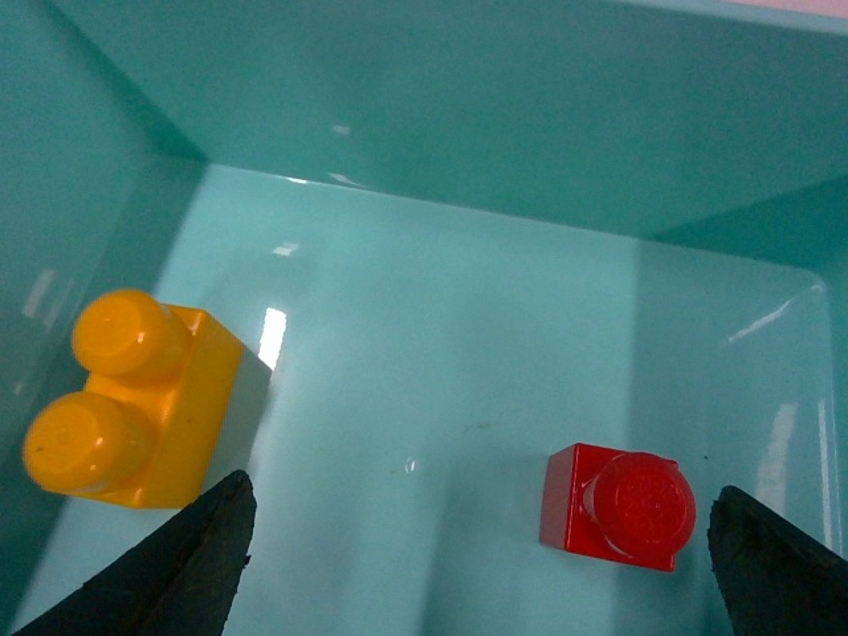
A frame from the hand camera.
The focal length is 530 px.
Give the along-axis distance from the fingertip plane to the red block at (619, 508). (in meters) 0.015 m.
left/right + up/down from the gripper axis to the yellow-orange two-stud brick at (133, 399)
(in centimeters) 9.6 cm left; 2.4 cm down.
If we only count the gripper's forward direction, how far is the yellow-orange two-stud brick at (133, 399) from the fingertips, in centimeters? 4.6 cm.
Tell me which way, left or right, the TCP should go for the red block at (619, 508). Right.
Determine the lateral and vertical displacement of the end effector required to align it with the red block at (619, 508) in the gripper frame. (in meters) 0.037 m right; 0.033 m down.
